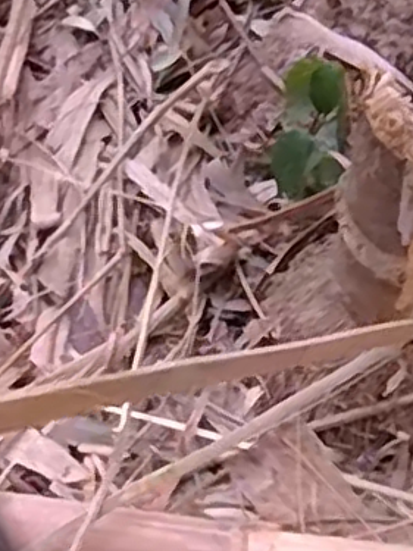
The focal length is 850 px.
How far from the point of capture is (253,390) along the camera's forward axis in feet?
2.220

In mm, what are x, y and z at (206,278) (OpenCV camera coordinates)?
(1, 3, 789)

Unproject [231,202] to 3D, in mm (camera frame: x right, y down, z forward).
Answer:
(26, -74, 847)

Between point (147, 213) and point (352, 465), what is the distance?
328 mm

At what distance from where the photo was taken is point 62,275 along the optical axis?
800 mm

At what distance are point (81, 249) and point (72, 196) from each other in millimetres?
59

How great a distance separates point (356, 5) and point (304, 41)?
0.068m

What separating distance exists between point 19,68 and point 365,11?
36.6 cm

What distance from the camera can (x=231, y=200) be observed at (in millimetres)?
848

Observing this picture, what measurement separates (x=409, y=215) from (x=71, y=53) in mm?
561

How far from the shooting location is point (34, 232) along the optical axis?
814 millimetres

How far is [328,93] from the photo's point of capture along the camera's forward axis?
2.487 feet

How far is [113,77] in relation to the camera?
3.038ft

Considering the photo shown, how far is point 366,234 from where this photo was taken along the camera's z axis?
0.557 metres

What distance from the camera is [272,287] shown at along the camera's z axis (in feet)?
2.383

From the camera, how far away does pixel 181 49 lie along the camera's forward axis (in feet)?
3.237

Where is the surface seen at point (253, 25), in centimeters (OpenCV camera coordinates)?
(5.8, -30.4, 102.1)

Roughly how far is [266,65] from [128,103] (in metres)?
0.152
